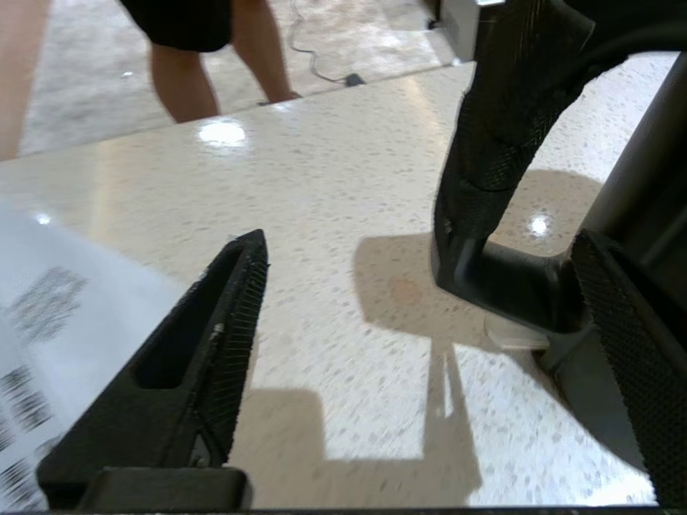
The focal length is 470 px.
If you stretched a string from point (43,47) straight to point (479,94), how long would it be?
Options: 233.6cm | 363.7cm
233.6cm
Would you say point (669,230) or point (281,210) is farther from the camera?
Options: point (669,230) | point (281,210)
point (281,210)
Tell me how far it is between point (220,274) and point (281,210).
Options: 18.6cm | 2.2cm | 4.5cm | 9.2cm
18.6cm
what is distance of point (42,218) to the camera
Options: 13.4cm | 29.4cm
29.4cm
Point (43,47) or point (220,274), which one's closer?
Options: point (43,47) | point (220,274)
point (220,274)
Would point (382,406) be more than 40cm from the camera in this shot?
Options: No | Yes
No
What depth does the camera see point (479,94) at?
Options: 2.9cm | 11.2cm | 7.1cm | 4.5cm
11.2cm
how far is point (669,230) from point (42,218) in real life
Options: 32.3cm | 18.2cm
32.3cm
